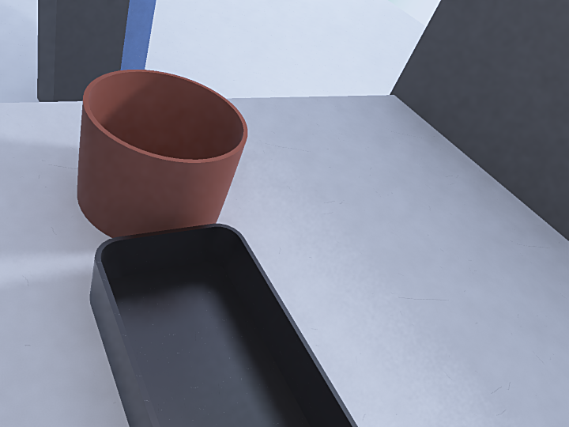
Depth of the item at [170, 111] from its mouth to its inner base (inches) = 4.8
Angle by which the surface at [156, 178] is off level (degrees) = 90
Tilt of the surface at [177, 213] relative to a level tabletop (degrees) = 90
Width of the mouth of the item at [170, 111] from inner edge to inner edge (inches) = 6.4
